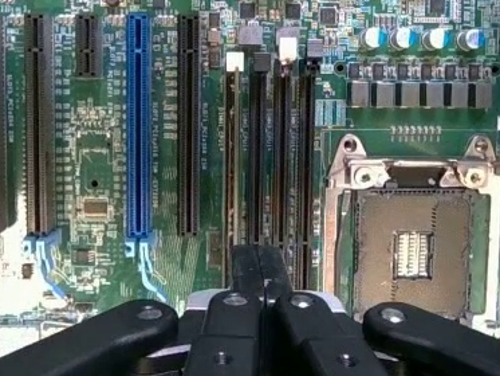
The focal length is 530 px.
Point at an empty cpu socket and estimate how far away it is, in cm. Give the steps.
Location: (412, 237)
Edge pixels: (324, 224), (491, 236)
Size in pixels = sqrt((491 - 324)**2 + (236 - 224)**2) = 167 px
Actual size ~ 7.4 cm
Depth = focal length * actual size / size in pixels = 530 * 7.4 / 167 = 23.5 cm
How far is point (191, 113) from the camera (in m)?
0.220
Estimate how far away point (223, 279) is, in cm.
22.5
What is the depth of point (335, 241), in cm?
22.6
